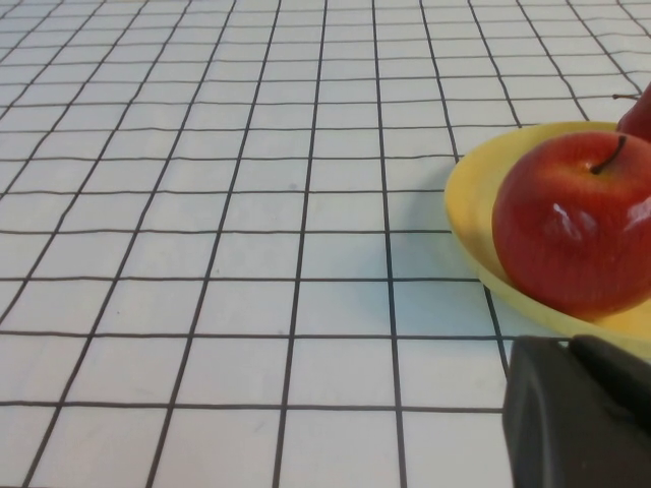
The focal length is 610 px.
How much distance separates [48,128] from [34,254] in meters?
0.152

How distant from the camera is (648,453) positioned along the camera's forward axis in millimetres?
75

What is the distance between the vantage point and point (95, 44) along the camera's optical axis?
0.585 metres

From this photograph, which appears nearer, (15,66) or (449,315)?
(449,315)

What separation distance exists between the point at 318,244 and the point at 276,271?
0.031 metres

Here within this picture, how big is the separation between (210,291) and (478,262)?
136 mm

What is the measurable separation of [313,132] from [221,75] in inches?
5.05

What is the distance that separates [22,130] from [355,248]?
284mm

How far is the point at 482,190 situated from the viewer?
0.364 m

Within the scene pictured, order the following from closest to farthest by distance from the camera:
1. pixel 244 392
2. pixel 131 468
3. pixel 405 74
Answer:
1. pixel 131 468
2. pixel 244 392
3. pixel 405 74

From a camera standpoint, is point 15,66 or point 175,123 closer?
point 175,123

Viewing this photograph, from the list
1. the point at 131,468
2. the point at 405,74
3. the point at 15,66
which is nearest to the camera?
the point at 131,468

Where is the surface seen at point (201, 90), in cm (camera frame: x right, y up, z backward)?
(-9.7, 13.1, -49.8)

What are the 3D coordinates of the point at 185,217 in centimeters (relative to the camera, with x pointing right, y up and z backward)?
(-8.2, 2.1, -36.9)

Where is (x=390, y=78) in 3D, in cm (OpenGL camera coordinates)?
(5.5, 14.0, -49.7)

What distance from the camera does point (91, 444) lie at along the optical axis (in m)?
0.253

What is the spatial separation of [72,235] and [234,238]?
96 mm

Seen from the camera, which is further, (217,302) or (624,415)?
(217,302)

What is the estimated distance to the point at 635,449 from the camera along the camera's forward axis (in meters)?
0.077

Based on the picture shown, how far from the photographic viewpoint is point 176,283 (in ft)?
1.065

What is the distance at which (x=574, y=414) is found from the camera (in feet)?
0.275

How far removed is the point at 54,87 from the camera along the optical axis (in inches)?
20.30

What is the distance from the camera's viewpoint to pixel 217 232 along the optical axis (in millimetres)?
356
